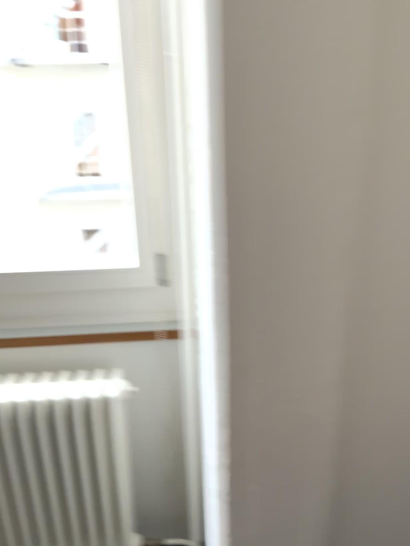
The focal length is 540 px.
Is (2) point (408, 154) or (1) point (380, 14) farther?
(2) point (408, 154)

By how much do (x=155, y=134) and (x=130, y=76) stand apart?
0.14 metres

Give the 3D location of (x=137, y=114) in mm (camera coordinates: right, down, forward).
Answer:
(-160, -380, 1281)

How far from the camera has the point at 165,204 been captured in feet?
4.40

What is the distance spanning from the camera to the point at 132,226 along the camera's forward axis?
1377 mm

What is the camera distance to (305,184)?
792mm

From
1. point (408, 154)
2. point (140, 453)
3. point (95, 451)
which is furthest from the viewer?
point (140, 453)

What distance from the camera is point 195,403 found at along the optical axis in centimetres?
148

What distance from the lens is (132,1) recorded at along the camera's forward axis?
47.9 inches

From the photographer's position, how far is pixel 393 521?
1.07 metres

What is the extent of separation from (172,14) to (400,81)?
2.03ft

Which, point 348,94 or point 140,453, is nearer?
point 348,94

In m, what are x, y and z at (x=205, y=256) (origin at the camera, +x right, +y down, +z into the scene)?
(0.00, -0.03, 1.09)

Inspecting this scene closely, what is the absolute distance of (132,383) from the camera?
154 cm

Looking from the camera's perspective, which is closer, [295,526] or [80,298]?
[295,526]

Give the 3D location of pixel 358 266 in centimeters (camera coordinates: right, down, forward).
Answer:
(25, -1, 86)

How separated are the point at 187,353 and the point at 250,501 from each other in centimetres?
42

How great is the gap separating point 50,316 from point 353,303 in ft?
2.91

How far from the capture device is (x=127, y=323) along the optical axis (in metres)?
1.48

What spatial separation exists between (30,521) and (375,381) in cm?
109

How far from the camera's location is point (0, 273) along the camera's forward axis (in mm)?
1424

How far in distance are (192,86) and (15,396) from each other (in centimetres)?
88

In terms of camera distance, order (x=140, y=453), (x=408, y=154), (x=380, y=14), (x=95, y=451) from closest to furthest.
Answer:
(x=380, y=14)
(x=408, y=154)
(x=95, y=451)
(x=140, y=453)
